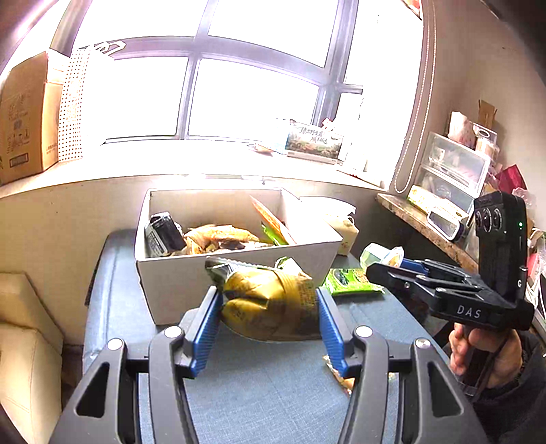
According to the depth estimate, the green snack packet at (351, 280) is 16 inches from the camera.
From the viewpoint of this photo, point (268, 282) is 4 inches away.
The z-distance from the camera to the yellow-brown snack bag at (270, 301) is 4 inches.
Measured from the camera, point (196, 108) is 31 inches away.
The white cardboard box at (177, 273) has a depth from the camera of 8 inches.
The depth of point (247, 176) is 19 inches.
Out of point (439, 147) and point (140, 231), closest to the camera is point (140, 231).
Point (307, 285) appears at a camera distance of 4 inches.
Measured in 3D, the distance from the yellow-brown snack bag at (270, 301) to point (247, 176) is 17 inches.
